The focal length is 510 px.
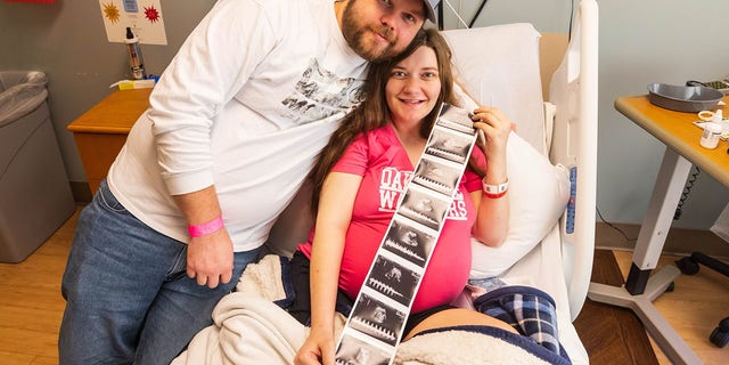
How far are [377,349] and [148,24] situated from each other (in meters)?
1.69

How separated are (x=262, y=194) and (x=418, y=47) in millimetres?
530

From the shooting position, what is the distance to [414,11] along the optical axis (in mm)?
1175

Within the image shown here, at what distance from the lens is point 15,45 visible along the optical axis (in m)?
2.21

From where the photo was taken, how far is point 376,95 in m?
1.32

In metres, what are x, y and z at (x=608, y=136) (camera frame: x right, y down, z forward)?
(1.00, -0.19, 2.11)

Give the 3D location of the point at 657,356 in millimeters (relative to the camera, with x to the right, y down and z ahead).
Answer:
(1042, 617, 1829)

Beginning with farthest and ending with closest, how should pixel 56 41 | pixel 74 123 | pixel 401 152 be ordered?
pixel 56 41, pixel 74 123, pixel 401 152

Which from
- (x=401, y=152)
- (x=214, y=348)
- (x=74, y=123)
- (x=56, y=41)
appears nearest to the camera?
(x=214, y=348)

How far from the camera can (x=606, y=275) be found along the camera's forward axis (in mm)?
2188

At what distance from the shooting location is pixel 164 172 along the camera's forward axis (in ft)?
3.73

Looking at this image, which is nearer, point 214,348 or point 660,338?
point 214,348

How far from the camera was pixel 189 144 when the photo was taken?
3.66 feet

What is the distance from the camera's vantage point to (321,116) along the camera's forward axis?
129cm

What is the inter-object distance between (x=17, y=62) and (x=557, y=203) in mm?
2293

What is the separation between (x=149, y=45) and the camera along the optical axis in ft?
7.04

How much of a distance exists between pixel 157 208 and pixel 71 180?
1.64 meters

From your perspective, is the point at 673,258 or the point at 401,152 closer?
the point at 401,152

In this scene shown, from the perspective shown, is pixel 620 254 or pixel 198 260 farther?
pixel 620 254

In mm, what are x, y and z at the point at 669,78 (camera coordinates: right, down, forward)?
(1167, -399, 1973)

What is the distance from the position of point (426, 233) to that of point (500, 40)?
0.80 metres

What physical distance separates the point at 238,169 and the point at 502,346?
702 mm

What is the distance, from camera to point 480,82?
1.64 metres
